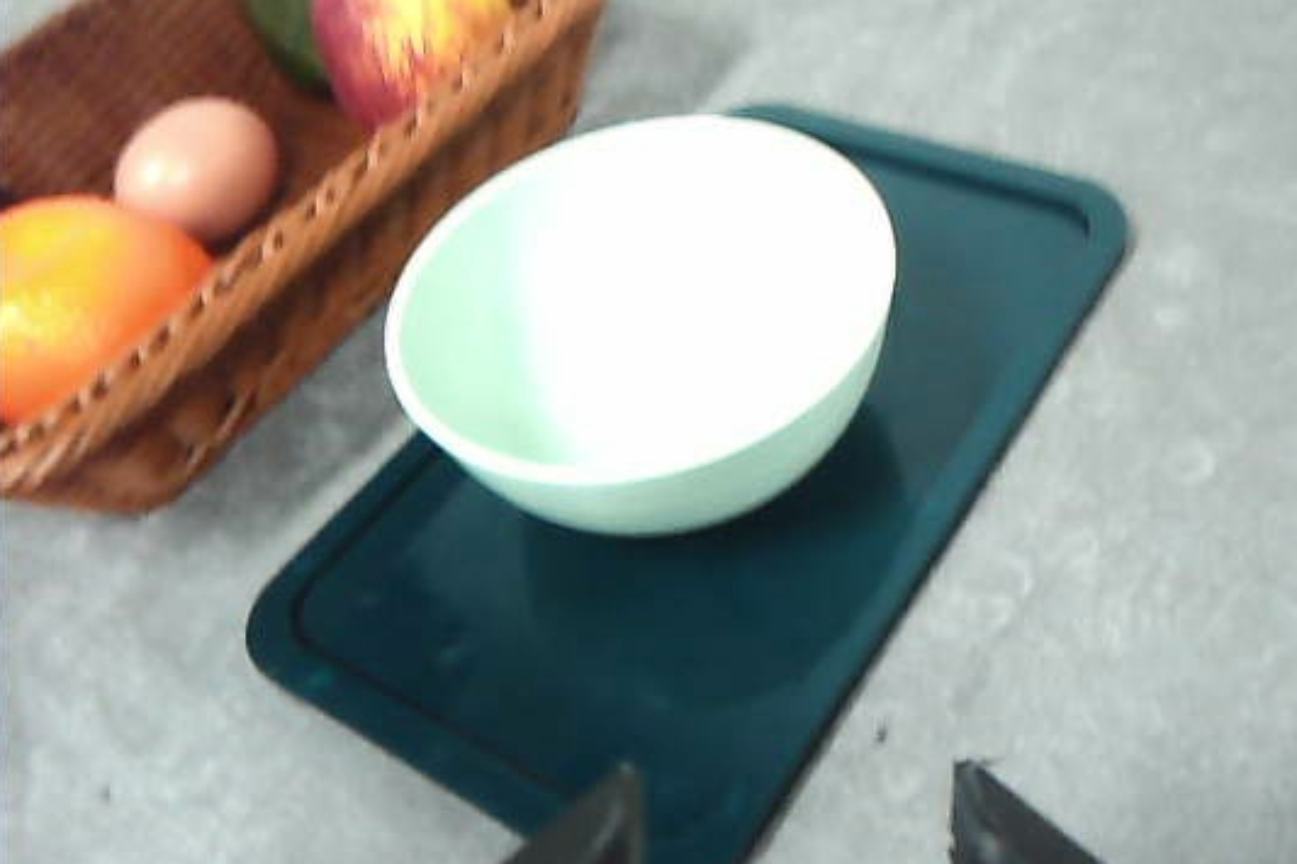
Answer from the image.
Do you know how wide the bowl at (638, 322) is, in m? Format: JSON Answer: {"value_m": 0.130}
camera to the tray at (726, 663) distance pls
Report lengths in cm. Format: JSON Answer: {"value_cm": 28.7}
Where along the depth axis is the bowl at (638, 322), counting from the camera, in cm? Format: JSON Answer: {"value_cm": 34.2}
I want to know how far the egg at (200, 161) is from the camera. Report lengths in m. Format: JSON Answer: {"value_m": 0.374}
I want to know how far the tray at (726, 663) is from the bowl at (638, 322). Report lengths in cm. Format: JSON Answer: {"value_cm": 11.8}
